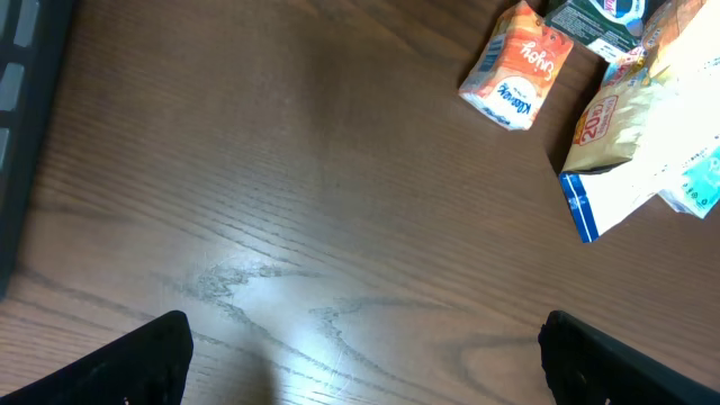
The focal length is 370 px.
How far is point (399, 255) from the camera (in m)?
0.290
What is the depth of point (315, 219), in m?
0.276
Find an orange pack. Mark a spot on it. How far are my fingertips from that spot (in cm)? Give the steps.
Where the fingertips would meet: pixel (358, 332), depth ≈ 9.5 cm
Orange pack: pixel (506, 86), depth ≈ 24.6 cm
Ahead = object depth - fingertip depth = 24.6 - 9.5 = 15.1 cm
Right of the fingertips ≈ 9.9 cm
Down from the fingertips ≈ -11.3 cm
Distance = sqrt(ahead^2 + right^2 + down^2) = sqrt(15.1^2 + 9.9^2 + (-11.3)^2) = 21.3 cm
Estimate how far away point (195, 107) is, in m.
0.252
